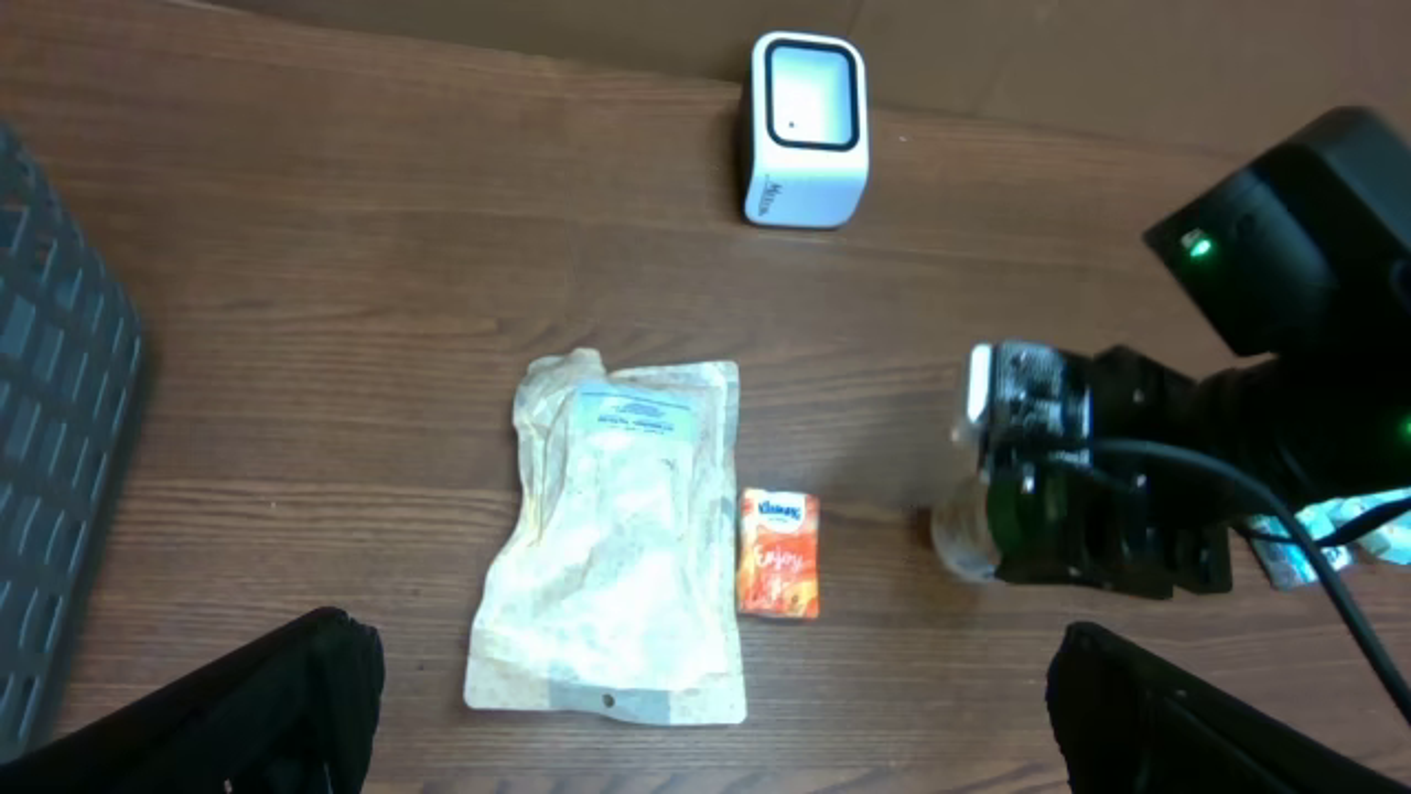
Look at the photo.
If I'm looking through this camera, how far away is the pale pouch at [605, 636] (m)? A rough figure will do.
0.40 m
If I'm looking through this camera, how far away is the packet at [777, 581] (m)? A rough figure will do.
0.43 m
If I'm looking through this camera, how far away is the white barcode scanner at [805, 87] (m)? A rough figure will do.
0.53 m
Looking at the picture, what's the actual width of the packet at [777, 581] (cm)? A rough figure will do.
5 cm
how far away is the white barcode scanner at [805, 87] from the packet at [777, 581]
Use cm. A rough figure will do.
36 cm
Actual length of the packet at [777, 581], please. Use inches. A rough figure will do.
3 in
